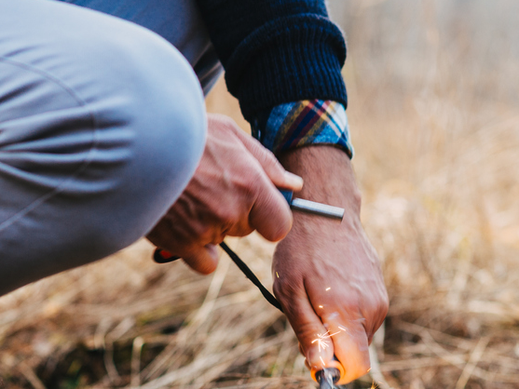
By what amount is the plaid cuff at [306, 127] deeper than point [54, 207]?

7 in

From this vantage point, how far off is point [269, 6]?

36 in

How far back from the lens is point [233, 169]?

31 in

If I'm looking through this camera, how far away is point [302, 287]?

35 in

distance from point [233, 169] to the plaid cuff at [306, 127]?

6 in

